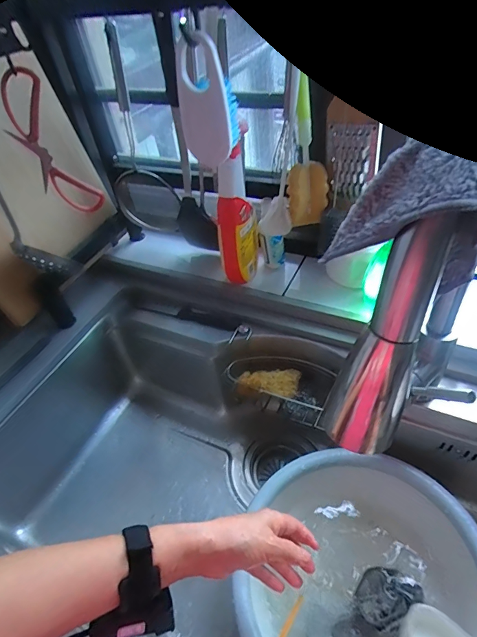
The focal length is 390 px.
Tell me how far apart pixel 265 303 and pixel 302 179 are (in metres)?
0.211

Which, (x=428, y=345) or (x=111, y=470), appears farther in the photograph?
(x=111, y=470)

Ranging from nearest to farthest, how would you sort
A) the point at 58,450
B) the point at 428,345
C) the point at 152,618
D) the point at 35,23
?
1. the point at 152,618
2. the point at 428,345
3. the point at 35,23
4. the point at 58,450

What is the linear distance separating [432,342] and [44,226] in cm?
60.9

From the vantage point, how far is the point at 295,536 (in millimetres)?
432

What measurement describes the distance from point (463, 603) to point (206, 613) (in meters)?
0.359

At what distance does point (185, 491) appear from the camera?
2.294ft

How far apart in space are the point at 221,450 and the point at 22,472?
1.131 feet

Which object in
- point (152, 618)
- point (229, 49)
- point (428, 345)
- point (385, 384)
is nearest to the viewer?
point (385, 384)

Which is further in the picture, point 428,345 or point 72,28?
point 72,28

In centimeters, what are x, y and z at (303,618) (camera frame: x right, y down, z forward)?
(8.5, 39.4, 51.8)

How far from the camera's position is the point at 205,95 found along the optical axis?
0.308 m

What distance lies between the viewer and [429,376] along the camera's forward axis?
49.6 centimetres

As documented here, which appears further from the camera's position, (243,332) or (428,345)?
(243,332)

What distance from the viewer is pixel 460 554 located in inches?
22.12

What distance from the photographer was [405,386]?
10.10 inches

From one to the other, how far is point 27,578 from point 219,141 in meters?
0.378

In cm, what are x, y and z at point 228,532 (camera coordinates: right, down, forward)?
(-1.0, 20.4, 37.6)

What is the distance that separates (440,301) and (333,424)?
0.246 m

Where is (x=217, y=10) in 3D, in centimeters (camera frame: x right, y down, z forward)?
(-2.6, -38.2, 48.9)

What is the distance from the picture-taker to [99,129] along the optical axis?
0.732m

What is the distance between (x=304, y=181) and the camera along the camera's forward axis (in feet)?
1.807

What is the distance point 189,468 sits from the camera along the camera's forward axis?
2.378 ft
